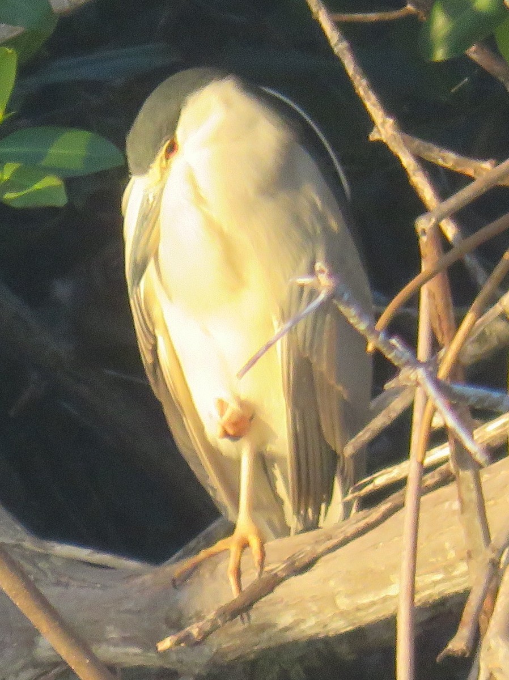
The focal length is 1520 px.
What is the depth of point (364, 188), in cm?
156.0
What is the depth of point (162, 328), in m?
1.370
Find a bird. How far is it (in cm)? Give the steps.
Pixel: (237, 300)
Opposite edges: (200, 71), (261, 569)
Apparent size = √((261 - 200)² + (569 - 71)²) = 502 px
Actual size ≈ 43.0 cm
Distance = focal length × actual size / apparent size = 1520 × 43.0 / 502 = 130.2 cm
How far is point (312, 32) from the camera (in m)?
1.502
